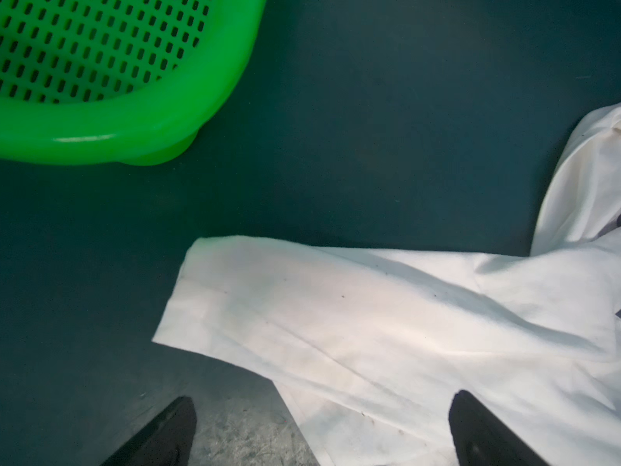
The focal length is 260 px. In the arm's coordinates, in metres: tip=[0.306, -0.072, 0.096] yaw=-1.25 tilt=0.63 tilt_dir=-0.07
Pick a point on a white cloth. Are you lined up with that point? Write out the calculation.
White cloth: at (371, 331)
Going straight down, the gripper lands at: (282, 339)
Gap right in the image ≈ 0.067 m
Gap up in the image ≈ 0.001 m
Image right, in the arm's axes = (cos(yaw), sin(yaw)) = (cos(-1.25), sin(-1.25)) = (0.315, -0.949)
Image up, in the arm's axes = (-sin(yaw), cos(yaw)) = (0.949, 0.315)
Move = gap right * image right + gap up * image up = 0.067 * (0.315, -0.949) + 0.001 * (0.949, 0.315) = (0.022, -0.063) m
Target = tip + move = (0.306, -0.072) + (0.022, -0.063) = (0.328, -0.135) m
Distance to move = sqrt(0.022^2 + (-0.063)^2) = 0.067 m
Lined up (within 0.02 m)? 0.067 >= 0.02, so no
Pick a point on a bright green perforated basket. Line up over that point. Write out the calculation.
Bright green perforated basket: at (84, 81)
Going straight down, the gripper lands at: (282, 339)
Gap right in the image ≈ -0.120 m
Gap up in the image ≈ 0.149 m
Image right, in the arm's axes = (cos(yaw), sin(yaw)) = (cos(-1.25), sin(-1.25)) = (0.315, -0.949)
Image up, in the arm's axes = (-sin(yaw), cos(yaw)) = (0.949, 0.315)
Move = gap right * image right + gap up * image up = -0.120 * (0.315, -0.949) + 0.149 * (0.949, 0.315) = (0.104, 0.161) m
Target = tip + move = (0.306, -0.072) + (0.104, 0.161) = (0.410, 0.089) m
Distance to move = sqrt(0.104^2 + 0.161^2) = 0.192 m
Lined up before moving (within 0.02 m)? 0.192 >= 0.02, so no
